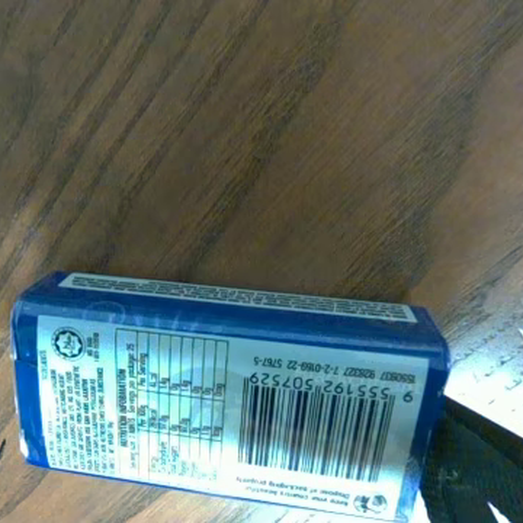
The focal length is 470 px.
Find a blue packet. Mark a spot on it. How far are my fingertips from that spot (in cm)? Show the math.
Where the fingertips would meet: at (196, 432), depth ≈ 9.5 cm
Blue packet: at (236, 392), depth ≈ 8.3 cm
Ahead = object depth - fingertip depth = 8.3 - 9.5 = -1.2 cm
Right of the fingertips ≈ 0.7 cm
Down from the fingertips ≈ -1.1 cm
Straight-line distance = √(ahead² + right² + down²) = √((-1.2)² + 0.7² + (-1.1)²) = 1.8 cm
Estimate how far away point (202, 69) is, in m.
0.087
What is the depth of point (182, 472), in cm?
9.1
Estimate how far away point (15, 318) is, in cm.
8.7
